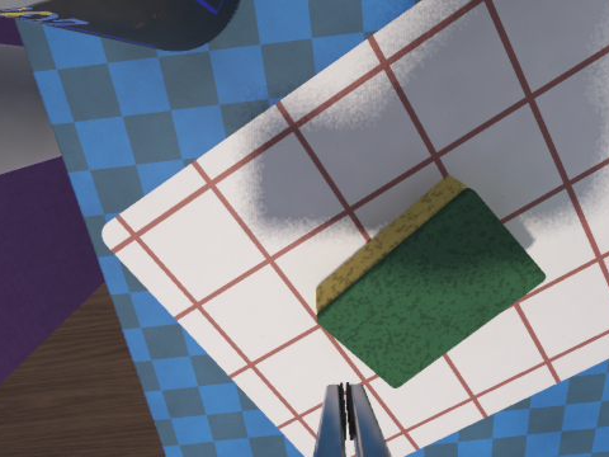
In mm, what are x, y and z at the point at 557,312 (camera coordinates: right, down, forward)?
(159, 53, 239)

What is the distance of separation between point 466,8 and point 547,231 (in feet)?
0.425

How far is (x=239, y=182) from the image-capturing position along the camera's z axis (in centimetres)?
21.1

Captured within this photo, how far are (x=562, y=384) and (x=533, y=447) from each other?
5.9 centimetres

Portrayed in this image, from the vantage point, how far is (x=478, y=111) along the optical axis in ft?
0.644

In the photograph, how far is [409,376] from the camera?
215mm

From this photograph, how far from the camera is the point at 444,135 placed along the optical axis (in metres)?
0.201

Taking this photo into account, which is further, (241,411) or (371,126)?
(241,411)

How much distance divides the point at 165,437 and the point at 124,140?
8.12 inches

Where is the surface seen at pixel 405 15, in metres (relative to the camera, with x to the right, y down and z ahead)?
(0.048, -0.100, 0.182)

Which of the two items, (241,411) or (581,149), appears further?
(241,411)

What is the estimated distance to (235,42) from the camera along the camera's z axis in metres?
0.188

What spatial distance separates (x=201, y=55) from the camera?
0.623ft

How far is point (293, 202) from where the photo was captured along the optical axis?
8.46 inches

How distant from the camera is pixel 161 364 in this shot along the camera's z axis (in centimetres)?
25.5

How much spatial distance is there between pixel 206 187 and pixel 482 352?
202 millimetres

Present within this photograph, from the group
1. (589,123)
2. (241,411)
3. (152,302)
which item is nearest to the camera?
(589,123)

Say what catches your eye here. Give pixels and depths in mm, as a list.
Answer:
- sponge (425, 283): 194 mm
